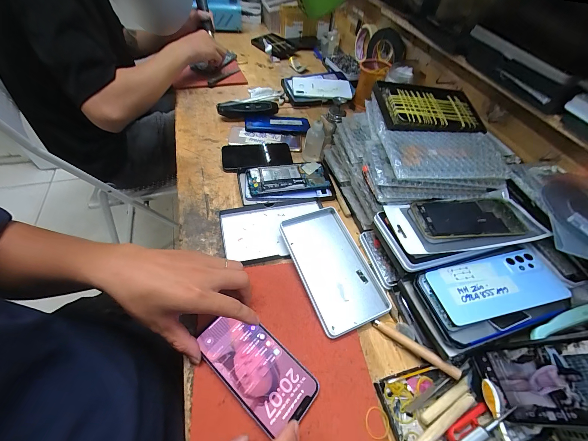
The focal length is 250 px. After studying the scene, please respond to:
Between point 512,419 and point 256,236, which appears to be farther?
point 256,236

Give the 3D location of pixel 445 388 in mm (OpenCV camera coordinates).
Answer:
(179, 199, 299)

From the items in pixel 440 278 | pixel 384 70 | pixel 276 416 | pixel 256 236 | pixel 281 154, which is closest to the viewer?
pixel 276 416

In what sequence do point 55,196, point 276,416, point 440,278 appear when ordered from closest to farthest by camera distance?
point 276,416
point 440,278
point 55,196

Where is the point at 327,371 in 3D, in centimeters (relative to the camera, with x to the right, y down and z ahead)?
(4.1, 18.1, 30.4)

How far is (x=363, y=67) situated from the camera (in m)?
0.62

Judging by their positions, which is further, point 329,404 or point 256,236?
point 256,236

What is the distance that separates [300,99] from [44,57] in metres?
0.50

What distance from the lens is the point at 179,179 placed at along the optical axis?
1.549 ft

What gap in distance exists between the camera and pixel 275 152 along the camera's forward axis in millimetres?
549

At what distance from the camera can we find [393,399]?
293 millimetres

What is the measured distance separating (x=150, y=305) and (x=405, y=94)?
447 millimetres

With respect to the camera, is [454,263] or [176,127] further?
[176,127]

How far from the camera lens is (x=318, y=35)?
30.70 inches

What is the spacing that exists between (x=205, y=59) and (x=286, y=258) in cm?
55.4

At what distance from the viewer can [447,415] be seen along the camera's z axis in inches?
11.00

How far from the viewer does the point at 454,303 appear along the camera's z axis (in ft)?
1.01

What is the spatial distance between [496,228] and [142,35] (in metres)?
0.99

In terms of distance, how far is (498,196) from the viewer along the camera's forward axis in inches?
14.91

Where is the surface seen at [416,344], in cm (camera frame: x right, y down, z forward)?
(15.3, 15.5, 31.5)

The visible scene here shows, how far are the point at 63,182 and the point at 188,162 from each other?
3.801 feet

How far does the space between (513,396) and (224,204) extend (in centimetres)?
45.9

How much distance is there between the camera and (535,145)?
1.269 feet
